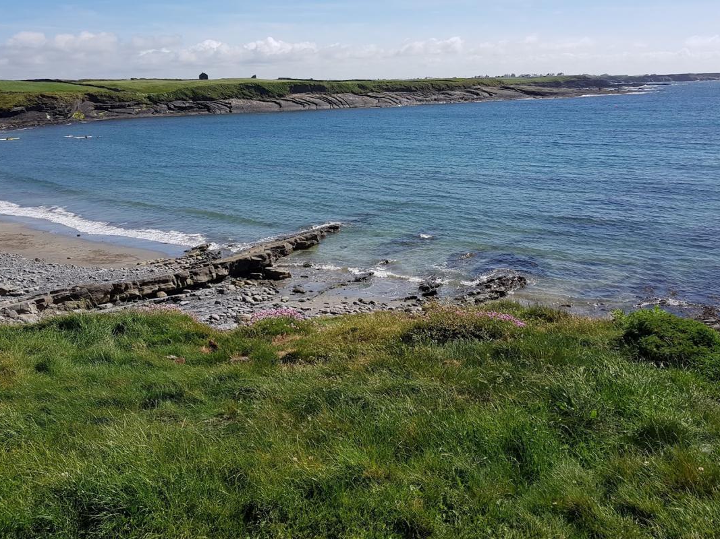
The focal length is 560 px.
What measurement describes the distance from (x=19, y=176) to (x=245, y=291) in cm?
4672

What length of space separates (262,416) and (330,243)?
2328 cm

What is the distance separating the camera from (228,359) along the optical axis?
12381 mm

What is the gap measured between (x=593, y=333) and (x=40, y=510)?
11.6 m

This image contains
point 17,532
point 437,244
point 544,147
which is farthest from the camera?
point 544,147

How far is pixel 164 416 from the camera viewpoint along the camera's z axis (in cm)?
891

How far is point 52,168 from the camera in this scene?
62784mm

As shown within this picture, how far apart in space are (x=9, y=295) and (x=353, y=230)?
1836 cm

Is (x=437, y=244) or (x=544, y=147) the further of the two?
(x=544, y=147)

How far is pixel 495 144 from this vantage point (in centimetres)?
7525

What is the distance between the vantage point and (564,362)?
34.4ft

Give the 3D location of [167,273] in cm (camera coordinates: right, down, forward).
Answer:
(-835, 19, 2419)

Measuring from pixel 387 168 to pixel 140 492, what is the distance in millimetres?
53017

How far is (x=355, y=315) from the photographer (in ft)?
59.4

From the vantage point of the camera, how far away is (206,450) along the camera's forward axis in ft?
23.7

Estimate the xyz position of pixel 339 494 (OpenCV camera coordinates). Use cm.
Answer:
(-23, 251, 628)

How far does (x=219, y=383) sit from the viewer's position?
1041 centimetres

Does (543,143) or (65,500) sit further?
(543,143)

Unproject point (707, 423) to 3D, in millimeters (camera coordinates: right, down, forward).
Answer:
(4727, 2099, 7827)

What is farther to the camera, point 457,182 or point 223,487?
point 457,182

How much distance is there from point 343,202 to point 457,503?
1434 inches

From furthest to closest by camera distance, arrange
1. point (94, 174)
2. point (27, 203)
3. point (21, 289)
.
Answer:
point (94, 174)
point (27, 203)
point (21, 289)

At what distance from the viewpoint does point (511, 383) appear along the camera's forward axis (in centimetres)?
936
